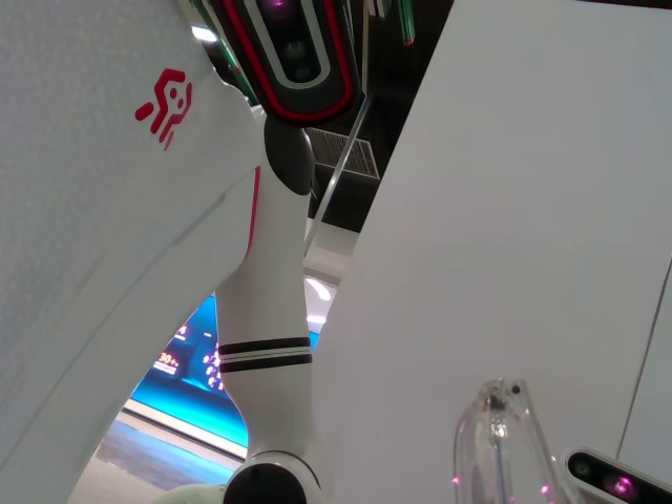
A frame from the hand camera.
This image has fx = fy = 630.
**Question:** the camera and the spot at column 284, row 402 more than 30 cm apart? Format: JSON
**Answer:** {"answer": true}

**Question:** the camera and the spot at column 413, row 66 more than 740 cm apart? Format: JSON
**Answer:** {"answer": false}

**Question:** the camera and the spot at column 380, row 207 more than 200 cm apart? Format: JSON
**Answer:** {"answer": false}

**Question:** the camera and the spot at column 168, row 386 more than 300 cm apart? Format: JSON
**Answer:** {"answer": true}

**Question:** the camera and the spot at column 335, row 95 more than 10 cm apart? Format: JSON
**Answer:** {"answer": true}

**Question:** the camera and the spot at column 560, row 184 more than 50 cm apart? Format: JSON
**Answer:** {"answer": true}

